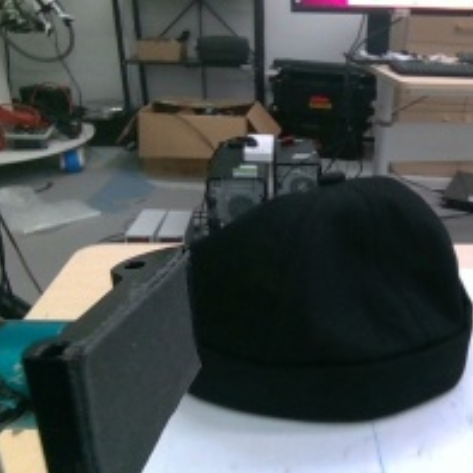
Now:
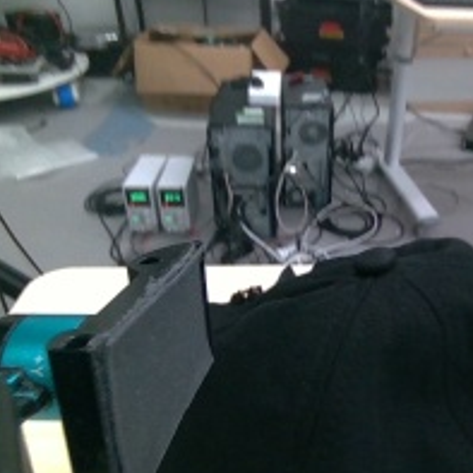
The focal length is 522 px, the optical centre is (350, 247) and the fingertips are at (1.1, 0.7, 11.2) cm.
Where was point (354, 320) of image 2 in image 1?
[315, 203]
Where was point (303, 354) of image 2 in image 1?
[276, 230]
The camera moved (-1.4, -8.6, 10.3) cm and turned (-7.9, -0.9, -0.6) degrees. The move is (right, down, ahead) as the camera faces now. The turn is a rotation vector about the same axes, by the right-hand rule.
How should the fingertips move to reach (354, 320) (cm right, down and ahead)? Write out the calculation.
Same point in image 1: (315, 203)
Lens distortion: small
With the camera's turn undone = (315, 203) rotated by (7.9, 0.9, 0.6) degrees = (323, 129)
Parallax in y = 129 − 320 = -191 px
Pixels from centre = 129 − 247 = -118 px
Depth = (focal length × move down − pixels from centre × move ahead) / parallax = (522 × (-8.6) − (-118) × 10.3) / (-191) = (-4489.2 − (-1215.4)) / (-191) = -3273.8 / (-191) = 17.1 cm
Right of the camera = (x − centre x) × depth / focal length = (354 − 350) × 17.1 / 522 = 0.1 cm
Down from the camera = (y − centre y) × depth / focal length = (320 − 247) × 17.1 / 522 = 2.4 cm
Offset = (right, down, depth) − fingertips = (0.1, 2.4, 17.1) − (1.1, 0.7, 11.2) = (-1.0, 1.7, 5.9) cm
Would closing now pinch that exact spot? no
